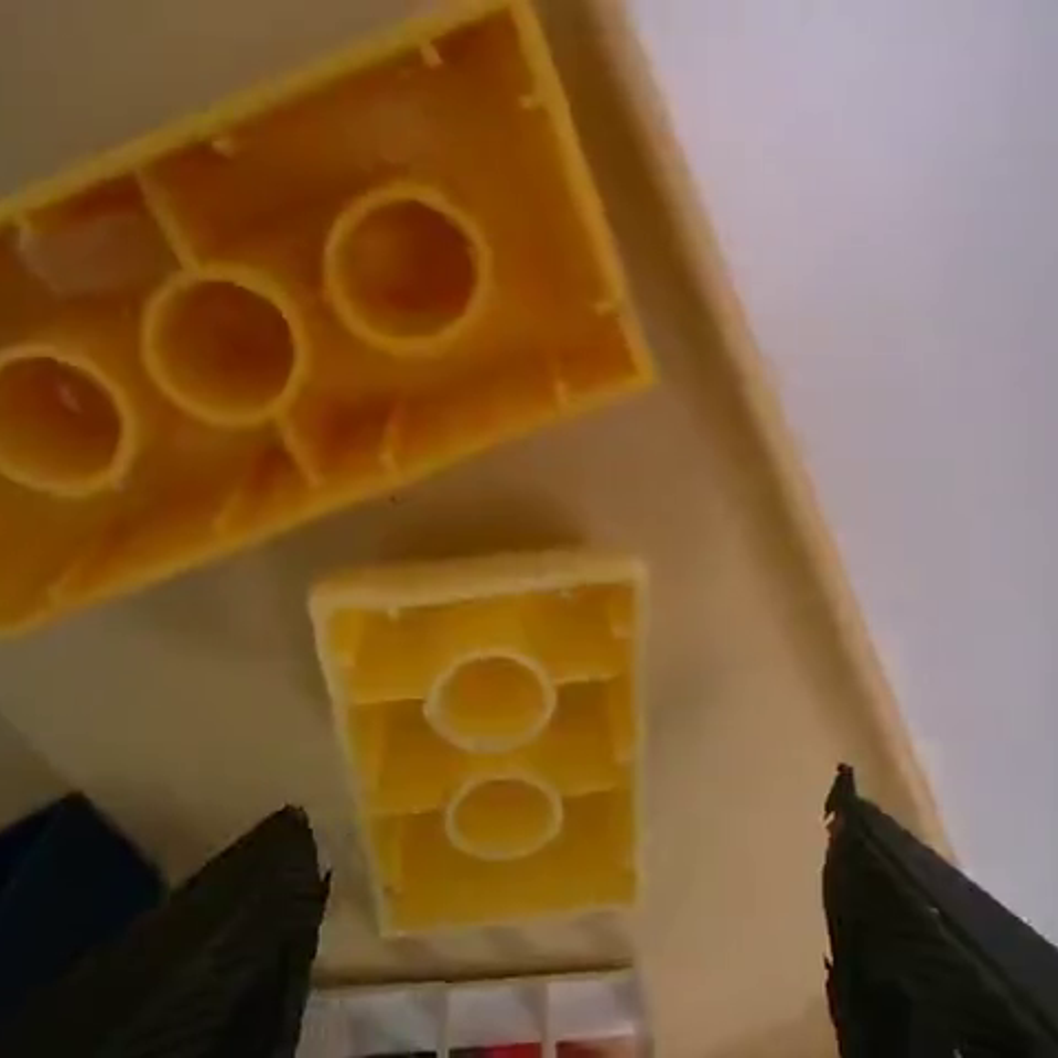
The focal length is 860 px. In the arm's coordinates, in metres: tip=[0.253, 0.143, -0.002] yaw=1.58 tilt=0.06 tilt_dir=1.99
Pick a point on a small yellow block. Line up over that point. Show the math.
Small yellow block: at (501, 752)
Going straight down, the gripper lands at: (573, 834)
Offset right in the image ≈ -0.007 m
Offset up in the image ≈ 0.011 m
Image right, in the arm's axes = (cos(yaw), sin(yaw)) = (cos(1.58), sin(1.58)) = (-0.009, 1.000)
Image up, in the arm's axes = (-sin(yaw), cos(yaw)) = (-1.000, -0.009)
Move = offset right * image right + offset up * image up = -0.007 * (-0.009, 1.000) + 0.011 * (-1.000, -0.009) = (-0.011, -0.007) m
Goal = tip + move = (0.253, 0.143) + (-0.011, -0.007) = (0.242, 0.136) m
Distance to move = sqrt((-0.011)^2 + (-0.007)^2) = 0.013 m
Lined up already (within 0.02 m)? 0.013 < 0.02, so yes
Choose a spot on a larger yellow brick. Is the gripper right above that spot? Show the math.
Larger yellow brick: at (225, 349)
Going straight down, the gripper lands at: (573, 834)
Offset right in the image ≈ -0.031 m
Offset up in the image ≈ 0.054 m
Image right, in the arm's axes = (cos(yaw), sin(yaw)) = (cos(1.58), sin(1.58)) = (-0.009, 1.000)
Image up, in the arm's axes = (-sin(yaw), cos(yaw)) = (-1.000, -0.009)
Move = offset right * image right + offset up * image up = -0.031 * (-0.009, 1.000) + 0.054 * (-1.000, -0.009) = (-0.054, -0.031) m
Goal = tip + move = (0.253, 0.143) + (-0.054, -0.031) = (0.199, 0.112) m
Distance to move = sqrt((-0.054)^2 + (-0.031)^2) = 0.062 m
Lined up (within 0.02 m)? 0.062 >= 0.02, so no
